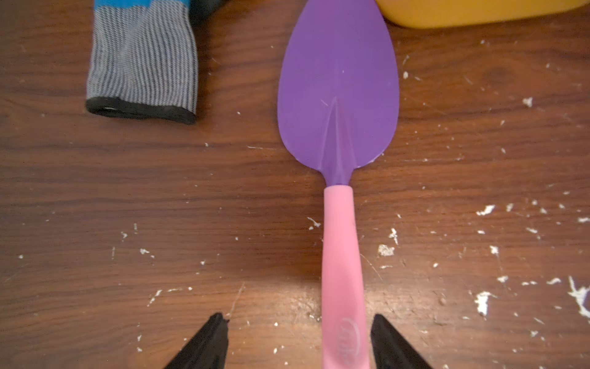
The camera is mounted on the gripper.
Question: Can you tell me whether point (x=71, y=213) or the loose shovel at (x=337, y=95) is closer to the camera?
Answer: The loose shovel at (x=337, y=95)

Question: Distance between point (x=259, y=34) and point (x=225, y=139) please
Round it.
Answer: 7 cm

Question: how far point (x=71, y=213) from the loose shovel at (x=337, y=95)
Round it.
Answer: 20 cm

